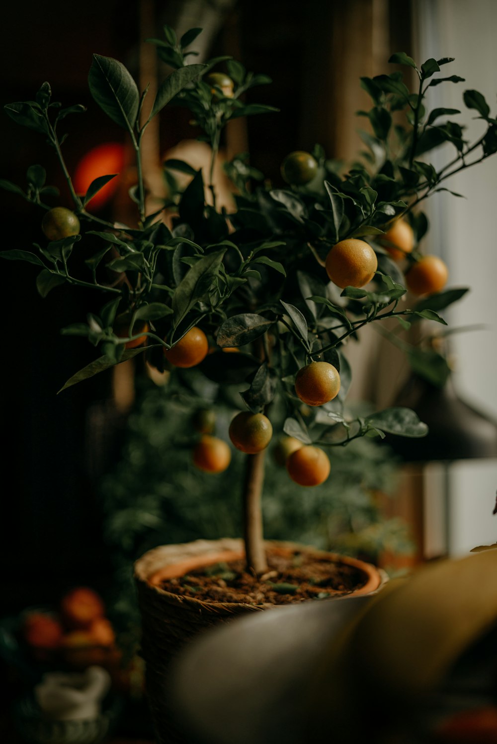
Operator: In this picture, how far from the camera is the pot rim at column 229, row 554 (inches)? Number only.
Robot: 30.2
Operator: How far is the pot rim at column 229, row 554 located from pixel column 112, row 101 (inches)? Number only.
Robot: 17.2
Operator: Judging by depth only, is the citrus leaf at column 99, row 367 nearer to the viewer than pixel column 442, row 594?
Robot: Nope.
